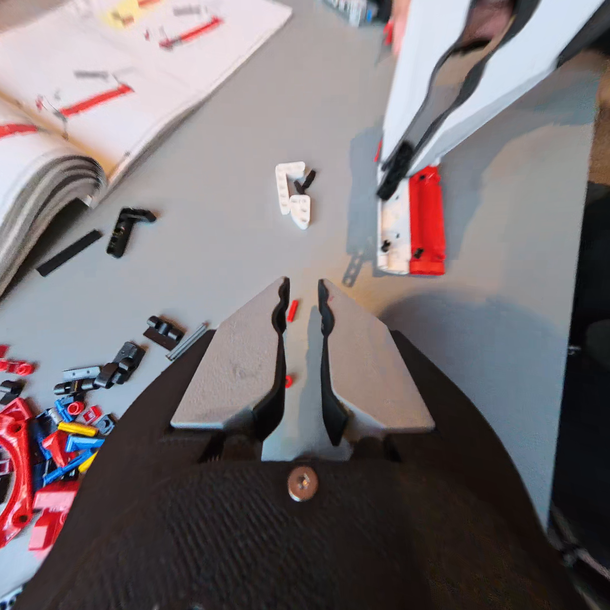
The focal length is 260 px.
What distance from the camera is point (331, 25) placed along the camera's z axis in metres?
0.252

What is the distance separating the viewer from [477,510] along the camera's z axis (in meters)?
0.048

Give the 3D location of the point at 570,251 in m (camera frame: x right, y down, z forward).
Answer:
(0.197, -0.039, 0.190)

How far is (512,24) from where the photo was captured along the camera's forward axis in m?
0.105

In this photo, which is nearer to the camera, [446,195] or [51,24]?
[446,195]

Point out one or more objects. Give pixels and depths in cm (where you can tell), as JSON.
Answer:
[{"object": "grey desk", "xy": [231, 132], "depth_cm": 22.0}, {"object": "small red pin", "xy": [292, 310]}, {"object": "red-and-white block", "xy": [415, 224], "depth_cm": 18.8}]

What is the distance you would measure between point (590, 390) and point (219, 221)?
28.7 centimetres

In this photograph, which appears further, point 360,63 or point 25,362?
point 360,63

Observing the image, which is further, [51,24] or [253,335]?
[51,24]

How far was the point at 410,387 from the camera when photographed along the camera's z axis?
0.074m

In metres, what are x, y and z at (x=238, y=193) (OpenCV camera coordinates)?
(-0.053, -0.089, 0.204)

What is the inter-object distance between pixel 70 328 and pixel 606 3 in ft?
1.017

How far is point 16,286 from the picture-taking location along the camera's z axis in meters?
0.184

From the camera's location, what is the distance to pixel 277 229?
19.6 cm

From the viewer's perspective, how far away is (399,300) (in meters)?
0.181

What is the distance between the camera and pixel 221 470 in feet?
0.170

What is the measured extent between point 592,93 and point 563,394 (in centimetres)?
26.6

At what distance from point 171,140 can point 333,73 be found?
6.26 inches
